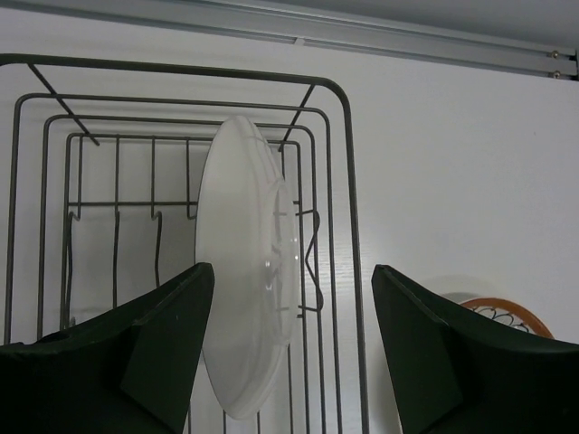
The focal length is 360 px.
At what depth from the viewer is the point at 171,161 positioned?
1.127 ft

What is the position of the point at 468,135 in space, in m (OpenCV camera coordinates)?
(0.209, -0.105, 0.430)

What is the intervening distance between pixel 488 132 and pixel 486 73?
3.05 inches

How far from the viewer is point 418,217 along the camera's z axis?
401 mm

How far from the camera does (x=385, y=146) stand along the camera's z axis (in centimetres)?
40.2

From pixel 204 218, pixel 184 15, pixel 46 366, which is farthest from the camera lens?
pixel 184 15

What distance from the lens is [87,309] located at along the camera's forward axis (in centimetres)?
31.4

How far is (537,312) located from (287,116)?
37.7cm

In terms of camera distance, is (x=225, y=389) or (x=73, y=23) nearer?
(x=225, y=389)

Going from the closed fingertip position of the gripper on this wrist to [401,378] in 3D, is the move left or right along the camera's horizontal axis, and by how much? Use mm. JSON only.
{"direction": "right", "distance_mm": 35}

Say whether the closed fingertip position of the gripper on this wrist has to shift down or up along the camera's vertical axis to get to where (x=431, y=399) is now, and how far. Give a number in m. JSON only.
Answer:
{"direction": "down", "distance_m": 0.021}

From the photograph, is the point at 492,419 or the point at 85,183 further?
the point at 85,183

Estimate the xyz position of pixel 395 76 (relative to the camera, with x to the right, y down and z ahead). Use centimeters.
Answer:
(11.7, -17.0, 41.5)

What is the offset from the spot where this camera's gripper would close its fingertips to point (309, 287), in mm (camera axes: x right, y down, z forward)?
(17, 45, 214)

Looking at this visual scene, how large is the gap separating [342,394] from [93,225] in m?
0.29

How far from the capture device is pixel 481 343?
6.6 centimetres

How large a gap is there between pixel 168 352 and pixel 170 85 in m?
0.32

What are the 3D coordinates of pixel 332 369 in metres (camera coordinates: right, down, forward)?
(0.037, 0.150, 0.359)

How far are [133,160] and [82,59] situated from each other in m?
0.12

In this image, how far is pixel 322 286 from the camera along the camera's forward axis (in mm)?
367

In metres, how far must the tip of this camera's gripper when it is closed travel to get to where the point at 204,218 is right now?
0.05

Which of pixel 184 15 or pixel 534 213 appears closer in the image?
pixel 184 15

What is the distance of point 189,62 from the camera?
1.184 feet

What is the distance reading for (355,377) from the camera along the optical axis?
365 mm

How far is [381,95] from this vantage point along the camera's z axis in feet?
1.34

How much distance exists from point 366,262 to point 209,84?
0.812ft

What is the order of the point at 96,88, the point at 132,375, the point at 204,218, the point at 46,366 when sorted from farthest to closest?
the point at 96,88 > the point at 204,218 > the point at 132,375 > the point at 46,366
